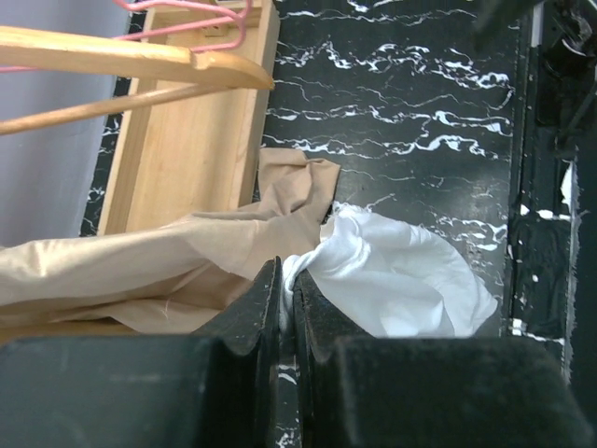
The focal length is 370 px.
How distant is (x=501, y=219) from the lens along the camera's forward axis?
509 mm

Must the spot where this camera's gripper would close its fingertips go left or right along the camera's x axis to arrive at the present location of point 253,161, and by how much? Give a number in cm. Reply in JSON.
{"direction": "left", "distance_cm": 6.0}

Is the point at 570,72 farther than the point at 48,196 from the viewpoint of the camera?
No

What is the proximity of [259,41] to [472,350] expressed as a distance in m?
0.648

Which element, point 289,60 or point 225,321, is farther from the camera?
point 289,60

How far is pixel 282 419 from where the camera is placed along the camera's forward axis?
52.4 cm

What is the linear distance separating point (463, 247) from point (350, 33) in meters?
0.398

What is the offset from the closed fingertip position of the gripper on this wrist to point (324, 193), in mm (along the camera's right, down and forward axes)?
(51, -69, 409)

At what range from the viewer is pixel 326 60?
24.22 inches

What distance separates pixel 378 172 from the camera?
560 mm

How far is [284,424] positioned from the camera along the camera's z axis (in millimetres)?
522

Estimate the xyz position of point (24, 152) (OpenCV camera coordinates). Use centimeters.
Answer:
(-42.5, -11.7, 57.4)

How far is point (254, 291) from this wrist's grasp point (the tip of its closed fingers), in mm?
41

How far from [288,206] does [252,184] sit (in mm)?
92

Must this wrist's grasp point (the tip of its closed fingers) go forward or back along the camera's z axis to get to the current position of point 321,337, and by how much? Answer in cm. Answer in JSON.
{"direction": "back", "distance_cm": 7.4}

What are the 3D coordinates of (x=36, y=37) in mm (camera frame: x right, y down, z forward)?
(-130, -96, 184)

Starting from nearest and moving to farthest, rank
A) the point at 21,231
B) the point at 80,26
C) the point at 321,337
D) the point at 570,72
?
the point at 321,337
the point at 570,72
the point at 21,231
the point at 80,26

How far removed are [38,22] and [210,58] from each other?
55.7 cm

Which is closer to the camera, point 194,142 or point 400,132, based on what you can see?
point 400,132

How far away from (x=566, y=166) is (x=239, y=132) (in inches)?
19.39

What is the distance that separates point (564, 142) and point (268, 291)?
57.6 cm

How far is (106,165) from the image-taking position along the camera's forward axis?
2.221 ft

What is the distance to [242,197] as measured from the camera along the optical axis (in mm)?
555

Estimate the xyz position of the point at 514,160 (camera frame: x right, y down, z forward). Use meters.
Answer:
(0.320, -0.095, 0.520)

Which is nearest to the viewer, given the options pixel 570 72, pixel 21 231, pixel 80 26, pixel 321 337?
pixel 321 337

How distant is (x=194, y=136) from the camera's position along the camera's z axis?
639 mm

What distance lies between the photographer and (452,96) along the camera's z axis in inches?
21.90
